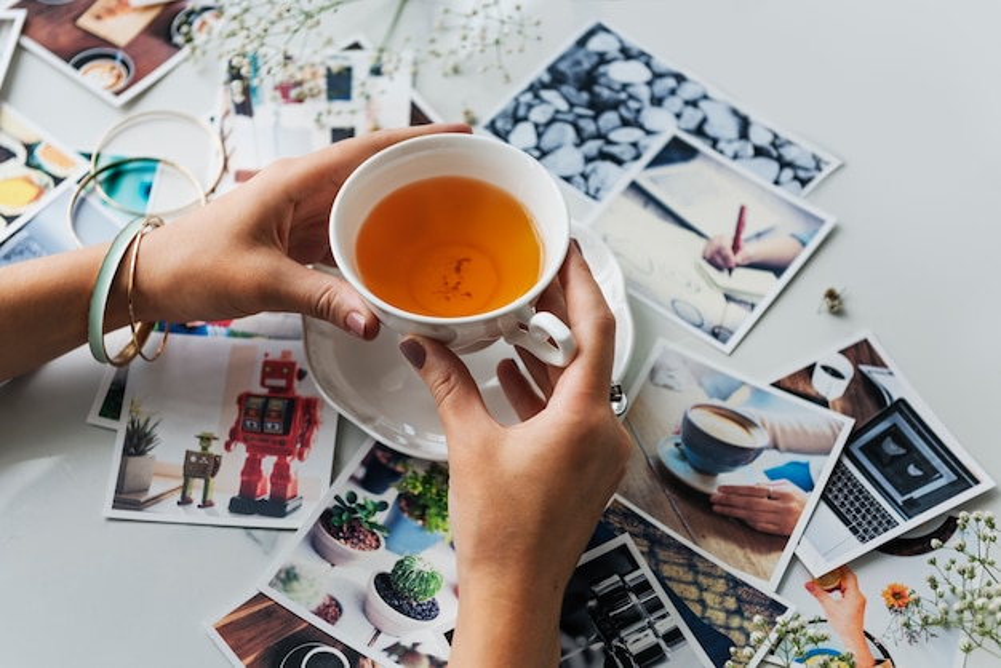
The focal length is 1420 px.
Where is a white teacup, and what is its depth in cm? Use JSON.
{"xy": [483, 170], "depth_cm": 55.1}
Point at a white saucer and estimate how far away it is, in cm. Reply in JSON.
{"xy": [402, 389], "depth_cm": 60.7}
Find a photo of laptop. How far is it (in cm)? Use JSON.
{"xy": [883, 485], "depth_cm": 61.6}
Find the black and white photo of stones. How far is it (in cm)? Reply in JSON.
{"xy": [634, 119], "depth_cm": 69.0}
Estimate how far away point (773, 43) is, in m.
0.71
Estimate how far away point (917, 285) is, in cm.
65.6
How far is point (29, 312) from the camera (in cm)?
59.7
